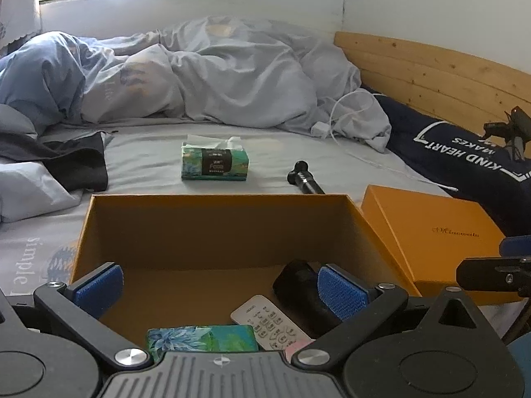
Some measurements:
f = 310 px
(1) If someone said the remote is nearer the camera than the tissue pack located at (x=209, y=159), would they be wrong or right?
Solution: right
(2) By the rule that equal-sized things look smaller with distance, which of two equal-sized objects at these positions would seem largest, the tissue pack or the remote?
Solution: the remote
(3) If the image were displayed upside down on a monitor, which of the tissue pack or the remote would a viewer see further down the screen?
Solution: the tissue pack
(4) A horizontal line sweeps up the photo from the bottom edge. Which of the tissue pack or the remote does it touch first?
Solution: the remote
